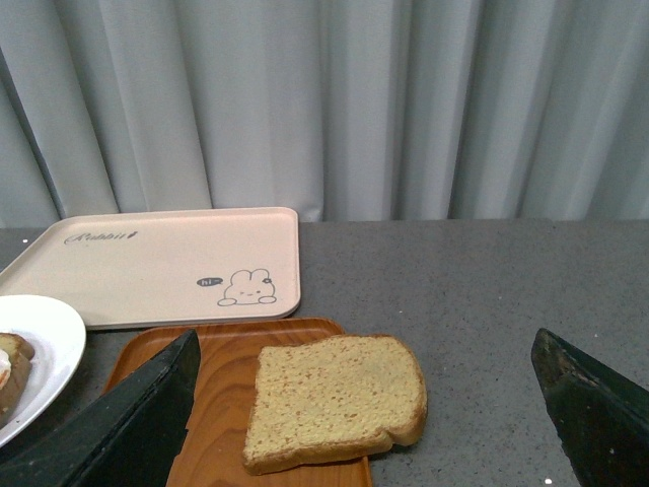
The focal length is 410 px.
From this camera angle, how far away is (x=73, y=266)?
546 millimetres

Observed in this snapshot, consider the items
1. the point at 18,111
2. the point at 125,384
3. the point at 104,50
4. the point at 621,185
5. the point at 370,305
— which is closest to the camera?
the point at 125,384

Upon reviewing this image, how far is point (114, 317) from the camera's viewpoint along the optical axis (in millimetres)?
458

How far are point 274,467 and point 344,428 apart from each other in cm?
5.8

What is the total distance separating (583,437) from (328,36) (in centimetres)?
56.4

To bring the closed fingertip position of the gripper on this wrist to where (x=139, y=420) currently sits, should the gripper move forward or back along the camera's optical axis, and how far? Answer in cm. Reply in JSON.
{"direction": "back", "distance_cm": 2.8}

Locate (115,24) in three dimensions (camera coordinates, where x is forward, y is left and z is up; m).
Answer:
(0.489, 0.257, 0.273)

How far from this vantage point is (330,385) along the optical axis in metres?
0.336

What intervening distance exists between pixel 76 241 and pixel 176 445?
0.619 m

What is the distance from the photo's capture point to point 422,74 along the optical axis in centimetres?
57.9

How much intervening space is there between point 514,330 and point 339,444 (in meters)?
0.247

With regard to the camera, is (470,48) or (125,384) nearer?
(125,384)

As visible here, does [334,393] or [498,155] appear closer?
[334,393]

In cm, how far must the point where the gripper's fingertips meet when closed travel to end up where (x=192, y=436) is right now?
28.7

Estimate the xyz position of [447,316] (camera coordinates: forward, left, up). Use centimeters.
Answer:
(45.4, -13.8, -7.6)

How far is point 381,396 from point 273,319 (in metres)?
0.166

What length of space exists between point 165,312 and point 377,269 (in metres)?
0.267

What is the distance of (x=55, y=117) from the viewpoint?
54.9 cm

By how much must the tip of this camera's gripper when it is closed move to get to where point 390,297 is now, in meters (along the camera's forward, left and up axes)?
(0.384, -0.071, -0.037)

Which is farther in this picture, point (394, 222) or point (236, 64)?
point (394, 222)

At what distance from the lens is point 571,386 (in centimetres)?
8.5

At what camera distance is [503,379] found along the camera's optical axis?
0.377m

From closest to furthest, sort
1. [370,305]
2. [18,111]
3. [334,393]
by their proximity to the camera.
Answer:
[334,393] → [370,305] → [18,111]

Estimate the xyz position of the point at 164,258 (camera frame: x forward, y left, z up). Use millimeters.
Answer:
(561, 223, -14)

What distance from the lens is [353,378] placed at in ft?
1.109

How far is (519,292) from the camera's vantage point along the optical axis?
490 millimetres

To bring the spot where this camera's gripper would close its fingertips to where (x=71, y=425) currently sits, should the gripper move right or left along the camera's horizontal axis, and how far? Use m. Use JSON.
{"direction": "left", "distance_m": 0.050}
